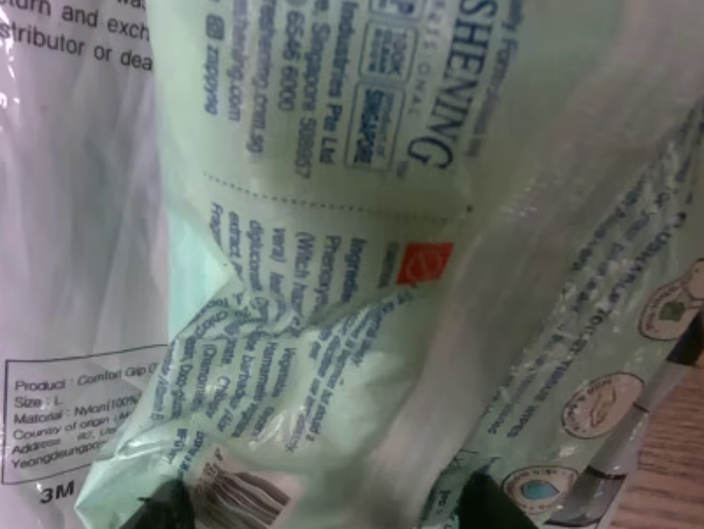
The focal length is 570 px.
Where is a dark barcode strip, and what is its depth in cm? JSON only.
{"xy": [244, 503], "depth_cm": 8.2}
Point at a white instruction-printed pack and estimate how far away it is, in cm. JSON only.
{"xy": [334, 236], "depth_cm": 6.3}
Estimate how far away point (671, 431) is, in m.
0.12
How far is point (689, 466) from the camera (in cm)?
12.6
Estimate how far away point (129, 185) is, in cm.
7.9
